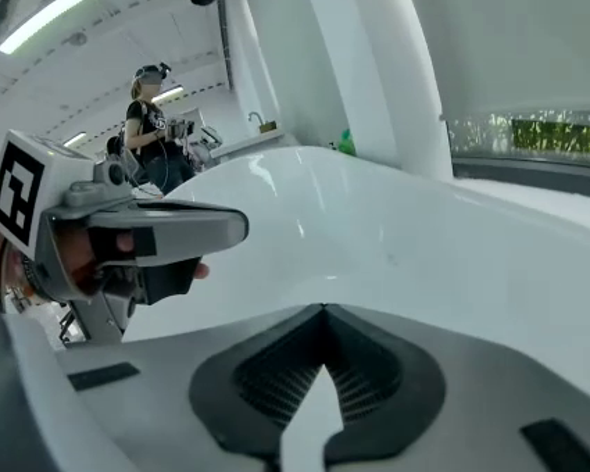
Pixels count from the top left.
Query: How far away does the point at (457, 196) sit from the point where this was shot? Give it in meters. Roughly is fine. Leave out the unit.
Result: 0.23
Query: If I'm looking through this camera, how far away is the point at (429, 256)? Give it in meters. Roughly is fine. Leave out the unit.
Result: 0.32
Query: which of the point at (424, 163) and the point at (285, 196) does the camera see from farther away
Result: point at (285, 196)
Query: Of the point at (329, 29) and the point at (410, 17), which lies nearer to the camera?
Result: point at (410, 17)
